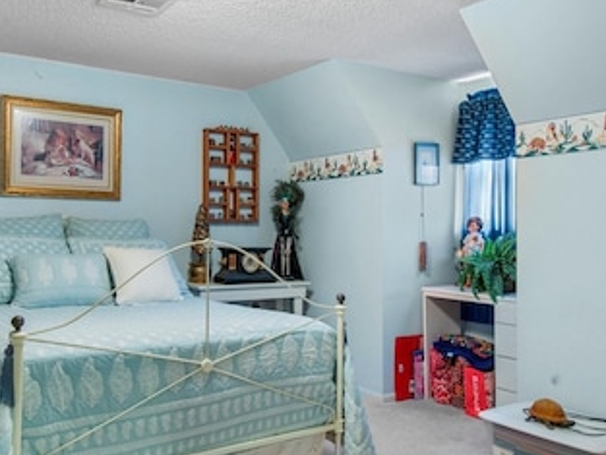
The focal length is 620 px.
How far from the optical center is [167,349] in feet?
7.16

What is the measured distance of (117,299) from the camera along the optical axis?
3224 mm

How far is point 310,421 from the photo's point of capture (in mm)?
2567

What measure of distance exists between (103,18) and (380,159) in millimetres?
2034

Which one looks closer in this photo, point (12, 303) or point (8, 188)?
point (12, 303)

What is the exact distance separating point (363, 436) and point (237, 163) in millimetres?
2701

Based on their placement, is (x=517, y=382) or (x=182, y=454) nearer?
(x=182, y=454)

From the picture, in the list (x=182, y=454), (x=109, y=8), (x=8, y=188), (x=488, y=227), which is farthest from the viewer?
(x=488, y=227)

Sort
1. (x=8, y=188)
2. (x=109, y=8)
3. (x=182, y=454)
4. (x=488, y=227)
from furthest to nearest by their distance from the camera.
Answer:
(x=488, y=227) → (x=8, y=188) → (x=109, y=8) → (x=182, y=454)

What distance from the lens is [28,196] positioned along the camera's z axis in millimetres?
3818

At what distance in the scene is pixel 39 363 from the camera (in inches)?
74.8

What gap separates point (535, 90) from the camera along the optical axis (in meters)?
3.30

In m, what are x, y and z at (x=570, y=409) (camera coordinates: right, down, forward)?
(1.33, 0.92, 3.24)

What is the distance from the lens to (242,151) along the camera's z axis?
15.8 ft

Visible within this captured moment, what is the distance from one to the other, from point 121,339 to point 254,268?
2.14m

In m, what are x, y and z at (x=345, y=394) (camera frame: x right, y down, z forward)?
(0.17, 0.70, 2.62)

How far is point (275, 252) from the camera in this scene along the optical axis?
4.74 m

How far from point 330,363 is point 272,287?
1.72m

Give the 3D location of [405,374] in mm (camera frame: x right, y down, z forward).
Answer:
(688, 1008, 4315)

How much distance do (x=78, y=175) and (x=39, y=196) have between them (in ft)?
0.96

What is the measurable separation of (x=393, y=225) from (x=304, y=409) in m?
2.04

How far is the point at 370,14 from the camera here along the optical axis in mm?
3175
